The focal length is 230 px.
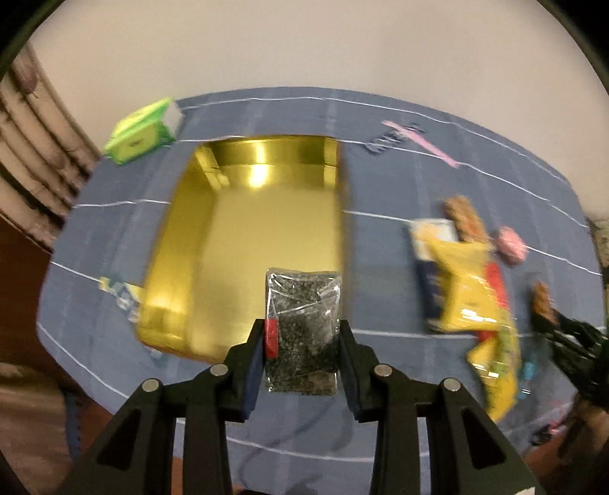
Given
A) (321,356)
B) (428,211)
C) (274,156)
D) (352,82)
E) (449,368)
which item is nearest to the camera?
(321,356)

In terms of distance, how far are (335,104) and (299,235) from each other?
27.2cm

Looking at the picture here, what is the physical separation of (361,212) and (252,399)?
22.7 cm

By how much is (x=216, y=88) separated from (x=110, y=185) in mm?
297

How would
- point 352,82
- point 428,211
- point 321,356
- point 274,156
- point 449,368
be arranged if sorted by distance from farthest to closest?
point 352,82 → point 274,156 → point 428,211 → point 449,368 → point 321,356

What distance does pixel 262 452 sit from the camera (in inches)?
6.55

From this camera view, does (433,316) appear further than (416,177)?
No

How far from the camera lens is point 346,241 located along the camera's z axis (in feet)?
0.793

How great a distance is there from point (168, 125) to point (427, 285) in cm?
44.1

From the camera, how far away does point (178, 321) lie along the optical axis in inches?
8.37

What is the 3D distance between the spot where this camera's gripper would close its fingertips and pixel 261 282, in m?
0.108

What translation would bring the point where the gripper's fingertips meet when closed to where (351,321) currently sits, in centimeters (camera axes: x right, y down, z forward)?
(4.9, 2.1, 8.1)

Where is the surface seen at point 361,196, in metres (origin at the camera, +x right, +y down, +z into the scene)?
(0.073, -0.078, 0.263)

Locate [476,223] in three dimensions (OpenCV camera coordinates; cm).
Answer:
(21.4, -4.7, 22.1)

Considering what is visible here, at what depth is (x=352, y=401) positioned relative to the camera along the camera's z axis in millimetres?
72

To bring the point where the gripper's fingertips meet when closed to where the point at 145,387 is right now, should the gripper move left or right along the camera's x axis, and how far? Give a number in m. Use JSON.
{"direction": "left", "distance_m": 0.053}

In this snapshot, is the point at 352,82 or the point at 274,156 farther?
the point at 352,82

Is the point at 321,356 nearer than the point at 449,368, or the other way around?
the point at 321,356

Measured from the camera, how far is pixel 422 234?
22.4cm

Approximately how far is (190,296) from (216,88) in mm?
444

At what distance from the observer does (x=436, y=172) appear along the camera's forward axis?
0.274m

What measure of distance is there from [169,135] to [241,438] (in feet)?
1.454

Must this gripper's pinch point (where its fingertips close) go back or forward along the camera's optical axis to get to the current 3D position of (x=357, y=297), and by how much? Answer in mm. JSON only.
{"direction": "forward", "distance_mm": 90}

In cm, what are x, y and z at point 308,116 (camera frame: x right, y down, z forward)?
(1.4, -23.5, 32.6)

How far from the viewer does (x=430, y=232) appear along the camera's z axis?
22.4cm

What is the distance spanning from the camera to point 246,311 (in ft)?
0.723

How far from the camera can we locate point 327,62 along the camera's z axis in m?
0.311
